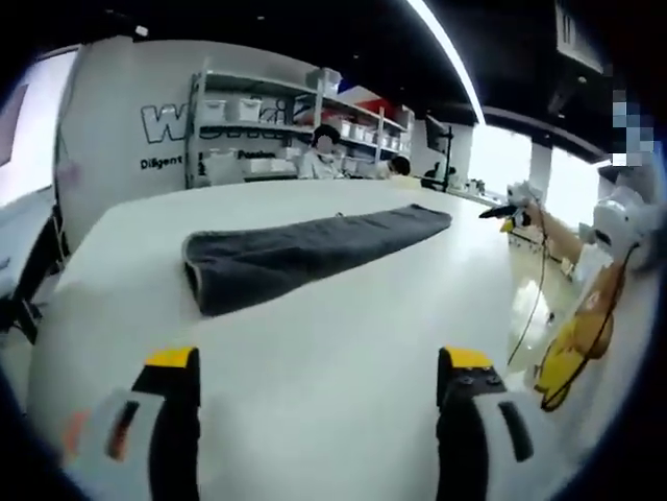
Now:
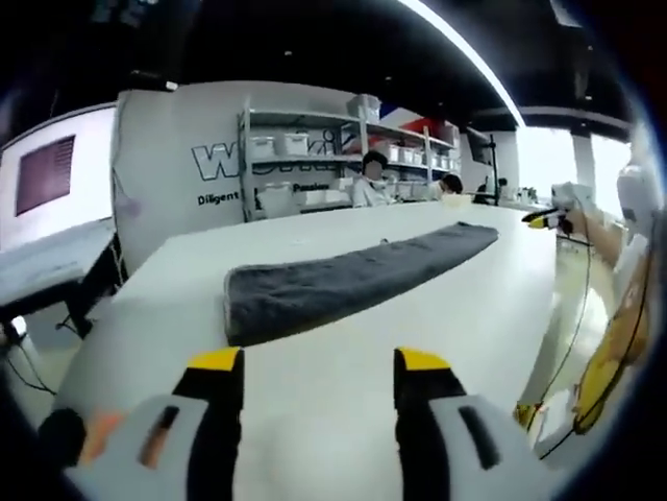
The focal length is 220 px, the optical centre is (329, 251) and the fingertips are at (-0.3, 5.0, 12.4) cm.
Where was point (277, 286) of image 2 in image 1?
[237, 252]
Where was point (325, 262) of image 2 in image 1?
[282, 231]
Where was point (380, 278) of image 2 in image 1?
[338, 249]
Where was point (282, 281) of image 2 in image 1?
[241, 247]
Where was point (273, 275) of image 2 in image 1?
[231, 241]
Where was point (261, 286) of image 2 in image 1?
[220, 252]
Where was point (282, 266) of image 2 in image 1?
[239, 233]
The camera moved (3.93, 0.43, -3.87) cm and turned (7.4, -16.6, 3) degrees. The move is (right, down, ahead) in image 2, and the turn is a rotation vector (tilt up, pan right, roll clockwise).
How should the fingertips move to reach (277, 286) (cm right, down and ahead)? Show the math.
Match in image 1: (237, 252)
Lens distortion: too large to triangulate
Estimated depth ≈ 29.4 cm
Right of the camera ≈ -7.1 cm
Down from the camera ≈ 4.8 cm
Offset = (right, down, depth) − fingertips = (-7.1, 4.8, 29.4) − (-0.3, 5.0, 12.4) = (-6.8, -0.2, 17.0) cm
Between the fingers? no
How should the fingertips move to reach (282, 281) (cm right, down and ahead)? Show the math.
Match in image 1: (241, 247)
Lens distortion: too large to triangulate
Estimated depth ≈ 31.3 cm
Right of the camera = (x − centre x) × depth / focal length = (282 − 329) × 31.3 / 220 = -6.7 cm
Down from the camera = (y − centre y) × depth / focal length = (281 − 251) × 31.3 / 220 = 4.3 cm
Offset = (right, down, depth) − fingertips = (-6.7, 4.3, 31.3) − (-0.3, 5.0, 12.4) = (-6.4, -0.7, 18.9) cm
Between the fingers? no
